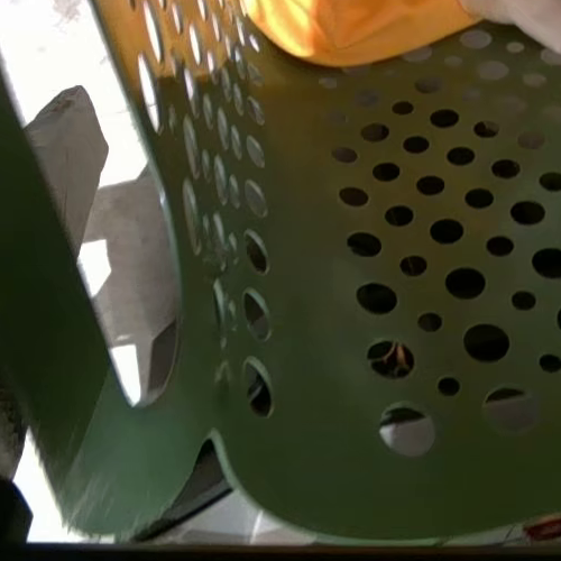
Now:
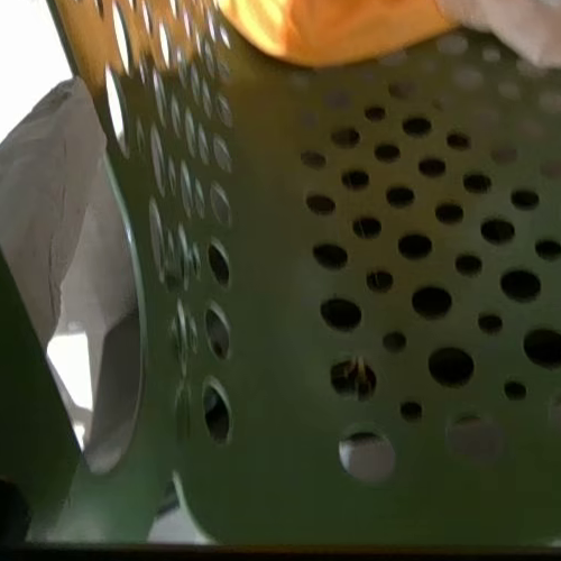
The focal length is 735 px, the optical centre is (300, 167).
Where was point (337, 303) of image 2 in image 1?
[372, 288]
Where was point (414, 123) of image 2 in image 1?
[441, 116]
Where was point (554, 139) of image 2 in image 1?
out of view
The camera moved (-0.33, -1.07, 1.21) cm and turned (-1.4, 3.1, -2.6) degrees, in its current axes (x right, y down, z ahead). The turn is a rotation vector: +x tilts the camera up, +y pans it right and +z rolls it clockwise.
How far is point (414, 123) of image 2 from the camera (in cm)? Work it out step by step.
In image 1: (441, 116)
Lens distortion: small
Corrected for the turn = (441, 116) rotated by (1.4, -3.1, 2.6) degrees = (403, 104)
Shift in y = 104 - 123 = -19 px
Pixels from centre = 104 - 167 = -63 px
Depth = (focal length × move down - pixels from centre × move ahead) / shift = (735 × (-1.07) - (-63) × 1.21) / (-19) = (-786.45 - (-76.23)) / (-19) = -710.22 / (-19) = 37.4 cm
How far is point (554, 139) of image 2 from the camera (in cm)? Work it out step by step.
In image 1: out of view, so can't triangulate
Estimated depth ≈ 34.5 cm
